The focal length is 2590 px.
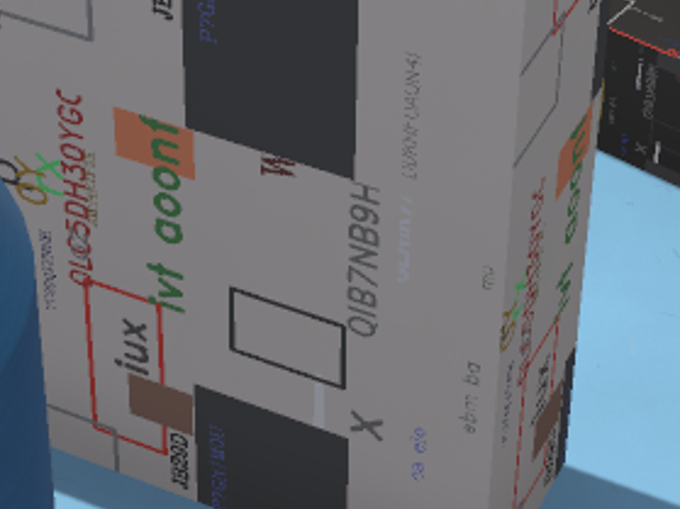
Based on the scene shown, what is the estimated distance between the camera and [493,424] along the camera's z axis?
0.568 meters

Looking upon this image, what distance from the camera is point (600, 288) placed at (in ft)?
2.270

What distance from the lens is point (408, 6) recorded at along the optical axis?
1.658 ft

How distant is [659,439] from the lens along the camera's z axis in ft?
2.135

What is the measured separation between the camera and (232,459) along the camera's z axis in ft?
2.017

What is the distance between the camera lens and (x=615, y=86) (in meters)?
0.716
